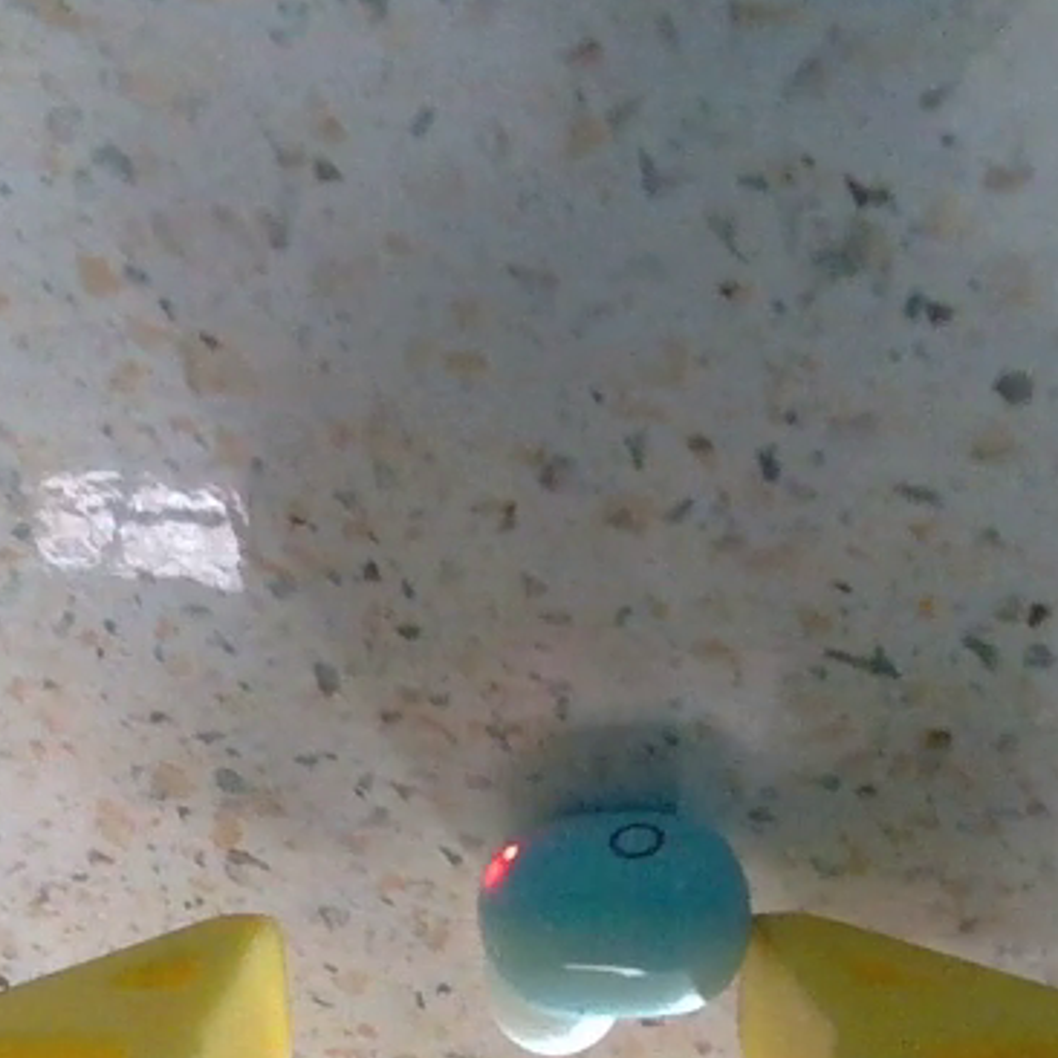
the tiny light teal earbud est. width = 2.1 cm.
